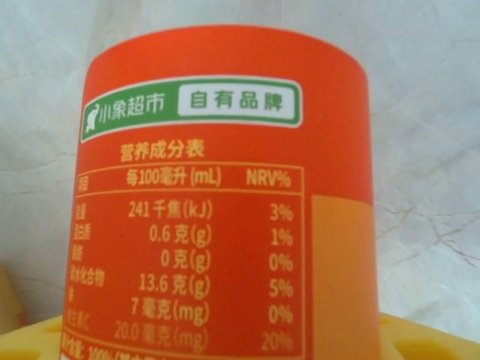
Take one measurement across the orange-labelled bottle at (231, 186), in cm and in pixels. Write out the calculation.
Real size ~ 5.4 cm
Opposite edges: (75, 186), (371, 186)
Size in the image = 371 - 75 = 296 px
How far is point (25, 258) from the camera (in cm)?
15.1
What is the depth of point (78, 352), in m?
0.057
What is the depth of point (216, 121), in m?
0.055
